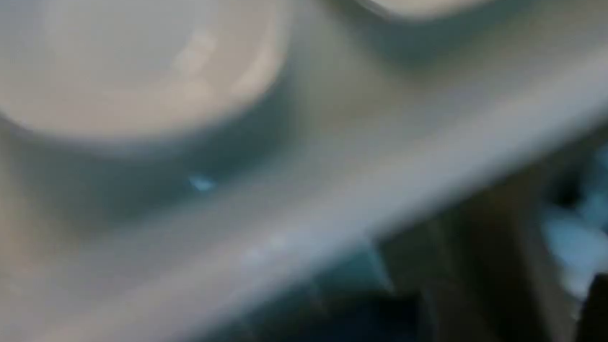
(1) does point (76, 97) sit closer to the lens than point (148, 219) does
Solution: Yes
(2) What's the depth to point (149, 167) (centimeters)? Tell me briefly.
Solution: In camera coordinates, point (149, 167) has a depth of 31.6 cm.
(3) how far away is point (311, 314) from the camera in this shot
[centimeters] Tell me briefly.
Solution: The photo places point (311, 314) at a depth of 32.8 cm.
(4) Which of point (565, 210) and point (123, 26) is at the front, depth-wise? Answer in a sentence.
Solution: Between point (123, 26) and point (565, 210), the nearer to the camera turns out to be point (123, 26).
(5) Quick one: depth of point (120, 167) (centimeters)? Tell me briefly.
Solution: Point (120, 167) has a depth from the camera of 31.1 cm.
